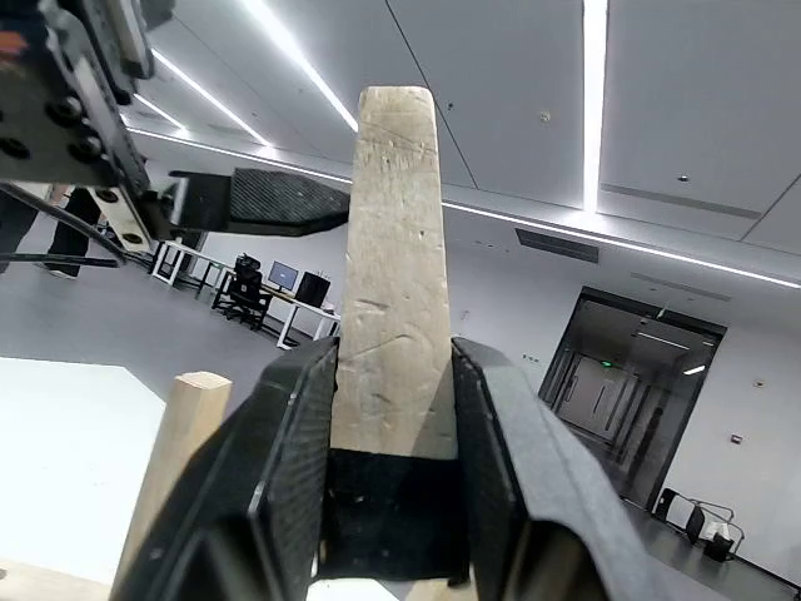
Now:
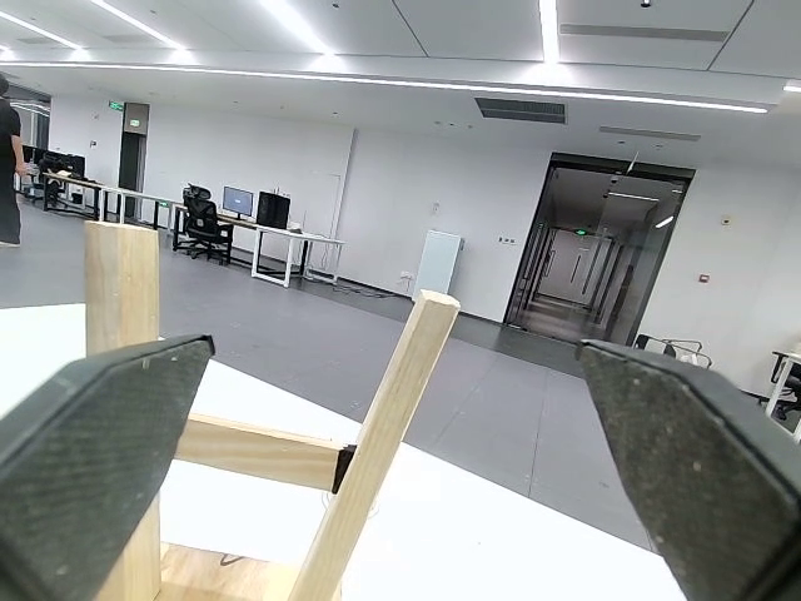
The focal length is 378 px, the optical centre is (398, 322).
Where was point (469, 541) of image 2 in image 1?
out of view
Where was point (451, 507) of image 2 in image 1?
out of view
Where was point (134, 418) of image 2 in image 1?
on the gripper
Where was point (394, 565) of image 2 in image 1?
out of view
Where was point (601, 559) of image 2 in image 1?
out of view
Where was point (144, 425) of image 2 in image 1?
on the gripper
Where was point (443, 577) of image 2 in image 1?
out of view
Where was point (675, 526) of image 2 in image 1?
on the gripper
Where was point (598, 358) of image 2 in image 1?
on the gripper
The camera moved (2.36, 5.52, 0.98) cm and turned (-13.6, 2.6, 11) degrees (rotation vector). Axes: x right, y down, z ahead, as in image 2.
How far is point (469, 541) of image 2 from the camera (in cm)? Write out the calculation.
Same point in image 1: out of view, so can't triangulate
Depth by eye: about 34.7 cm
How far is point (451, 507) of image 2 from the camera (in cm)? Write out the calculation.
Same point in image 1: out of view, so can't triangulate
Depth by eye: about 38.5 cm
